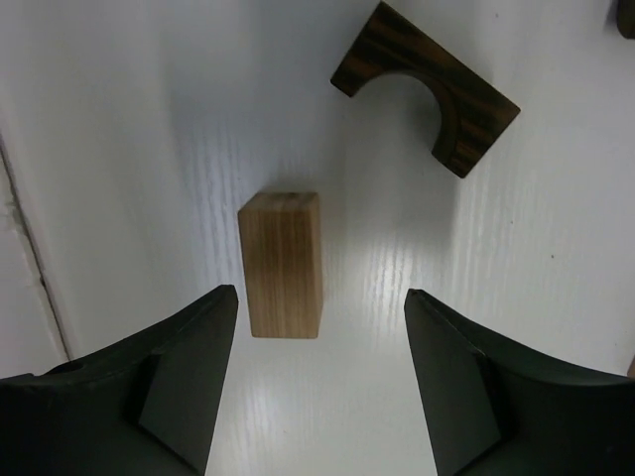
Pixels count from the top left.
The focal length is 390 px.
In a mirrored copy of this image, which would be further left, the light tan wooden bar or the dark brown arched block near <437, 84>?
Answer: The dark brown arched block.
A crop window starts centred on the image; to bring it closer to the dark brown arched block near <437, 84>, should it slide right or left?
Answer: Right.
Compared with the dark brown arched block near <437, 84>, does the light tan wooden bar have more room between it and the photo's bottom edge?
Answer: No.
